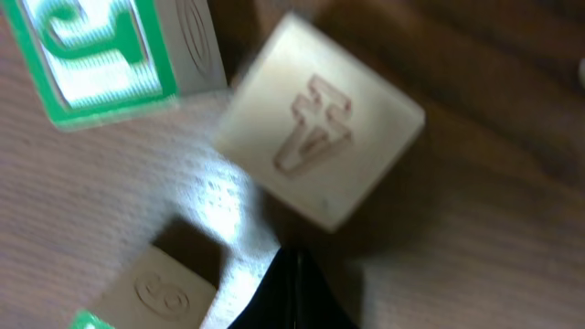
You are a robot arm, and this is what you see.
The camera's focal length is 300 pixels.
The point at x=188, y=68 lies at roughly 0.061 meters from the camera.
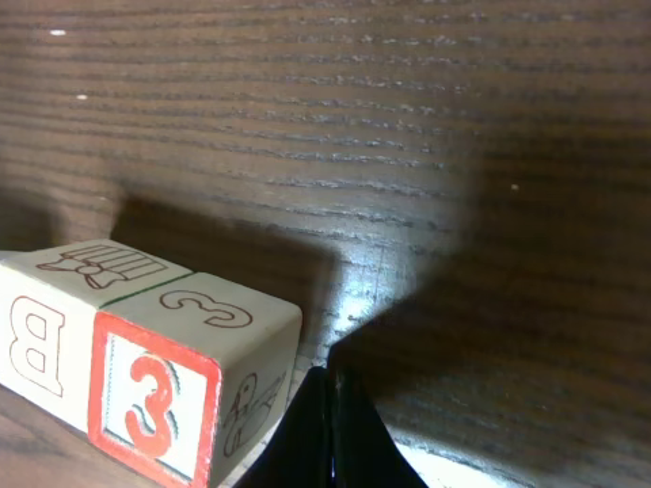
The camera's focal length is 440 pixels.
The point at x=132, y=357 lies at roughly 0.078 meters from the camera.
